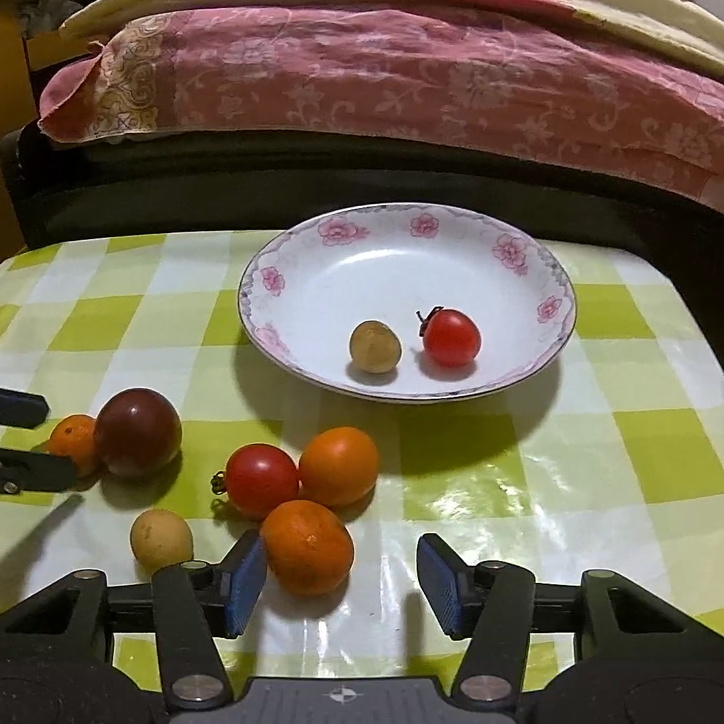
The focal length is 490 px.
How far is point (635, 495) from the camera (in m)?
0.191
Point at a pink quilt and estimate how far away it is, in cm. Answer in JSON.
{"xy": [568, 96], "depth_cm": 25.3}
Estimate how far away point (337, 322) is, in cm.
26.8
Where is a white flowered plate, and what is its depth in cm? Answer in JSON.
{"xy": [388, 261], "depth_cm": 30.2}
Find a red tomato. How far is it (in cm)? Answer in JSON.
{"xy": [450, 336], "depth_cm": 22.7}
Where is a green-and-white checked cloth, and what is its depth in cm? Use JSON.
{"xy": [638, 476], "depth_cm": 19.7}
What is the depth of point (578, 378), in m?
0.240
